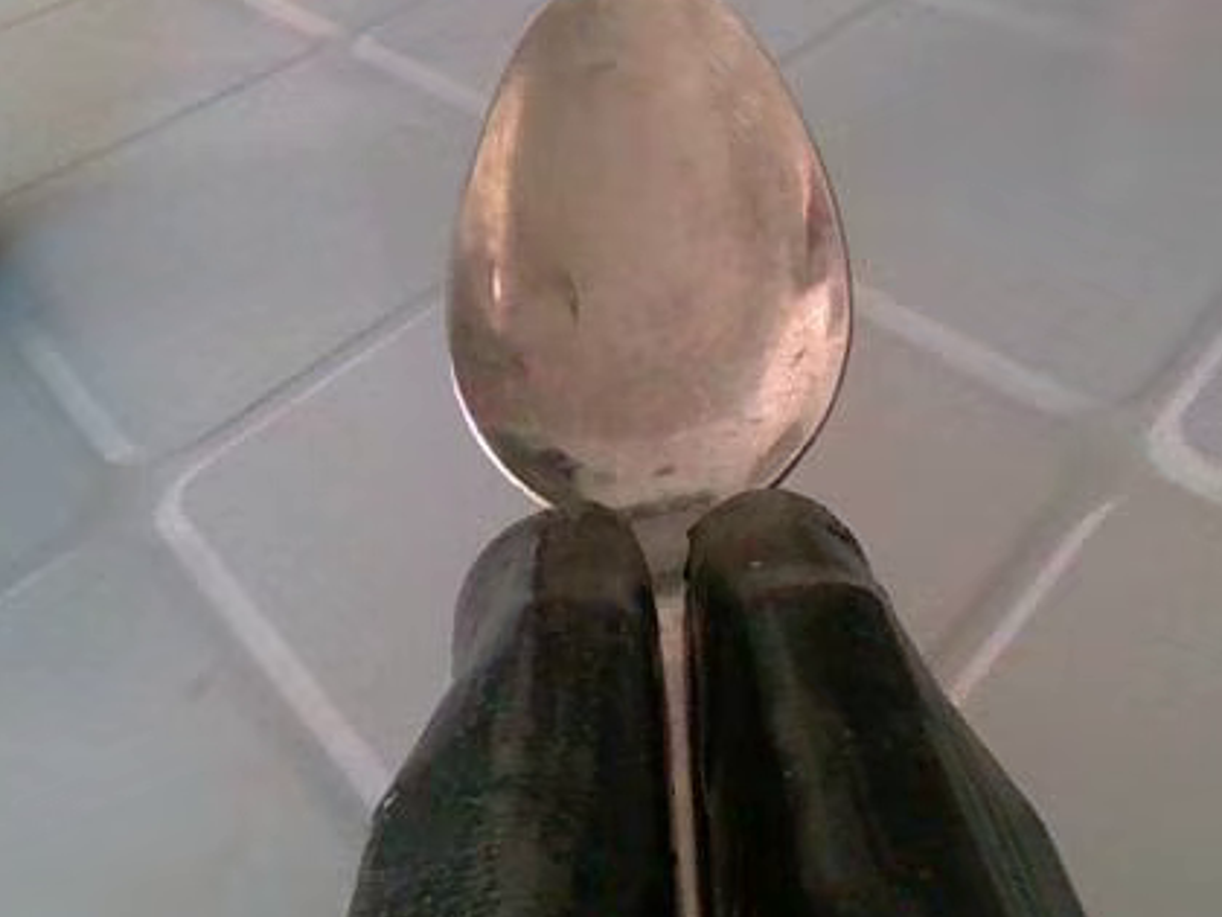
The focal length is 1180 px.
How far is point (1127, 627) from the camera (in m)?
0.13
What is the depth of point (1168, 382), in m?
0.16
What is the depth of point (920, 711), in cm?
6.7
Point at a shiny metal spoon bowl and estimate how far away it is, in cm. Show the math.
Position in the image: (644, 245)
Edge pixels: (455, 237), (845, 237)
Apparent span = 845 - 455 = 390 px
Real span ≈ 4.1 cm
Distance from the camera = focal length · real span / apparent span = 1180 · 4.1 / 390 = 12.4 cm
